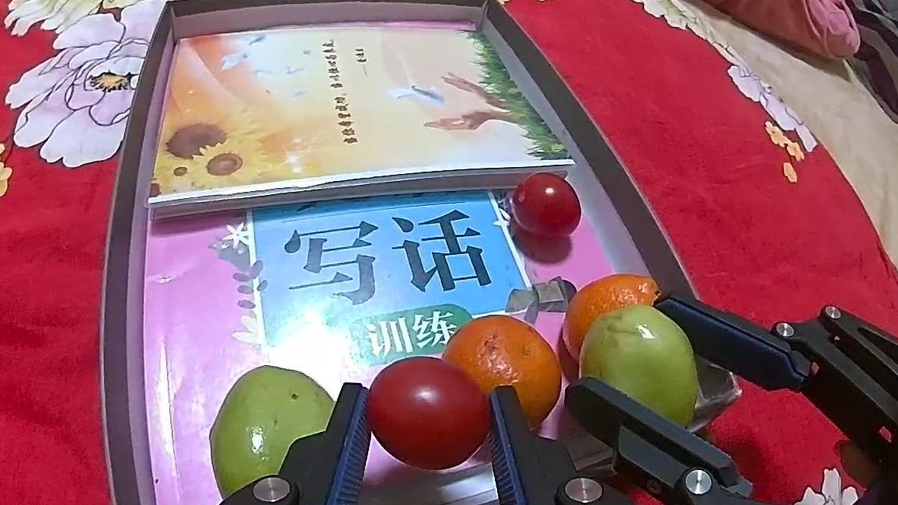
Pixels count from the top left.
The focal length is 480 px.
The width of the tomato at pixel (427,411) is 3.0 centimeters.
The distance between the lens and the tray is 14.3 centimeters.
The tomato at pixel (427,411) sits 10.7 centimeters from the camera.
